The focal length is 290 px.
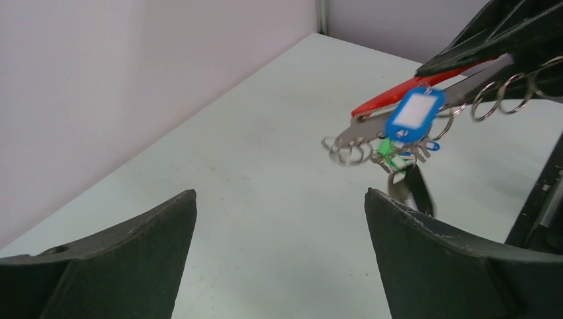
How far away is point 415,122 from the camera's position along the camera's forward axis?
0.543ft

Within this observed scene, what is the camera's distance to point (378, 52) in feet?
2.674

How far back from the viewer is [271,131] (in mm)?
671

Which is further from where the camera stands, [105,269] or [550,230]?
[550,230]

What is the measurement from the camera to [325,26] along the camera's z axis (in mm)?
961

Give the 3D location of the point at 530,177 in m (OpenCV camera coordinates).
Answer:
(0.440, 0.031, 0.505)

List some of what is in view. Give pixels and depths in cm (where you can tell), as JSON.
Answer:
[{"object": "blue tag", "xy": [415, 113], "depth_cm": 16.7}, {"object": "silver key", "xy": [378, 159]}]

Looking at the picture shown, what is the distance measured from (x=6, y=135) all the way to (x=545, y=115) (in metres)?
1.037

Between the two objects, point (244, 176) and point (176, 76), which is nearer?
point (244, 176)

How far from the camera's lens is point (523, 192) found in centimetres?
48.8

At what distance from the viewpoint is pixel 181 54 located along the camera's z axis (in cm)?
65.9

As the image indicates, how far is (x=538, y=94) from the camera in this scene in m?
0.161

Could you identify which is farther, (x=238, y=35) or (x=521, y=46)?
(x=238, y=35)

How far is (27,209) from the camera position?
0.573 metres

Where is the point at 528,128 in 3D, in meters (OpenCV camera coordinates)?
(0.496, -0.063, 0.572)

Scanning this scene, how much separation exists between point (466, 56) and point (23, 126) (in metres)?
0.669

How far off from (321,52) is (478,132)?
0.481 meters

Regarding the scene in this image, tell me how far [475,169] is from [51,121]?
0.804 meters
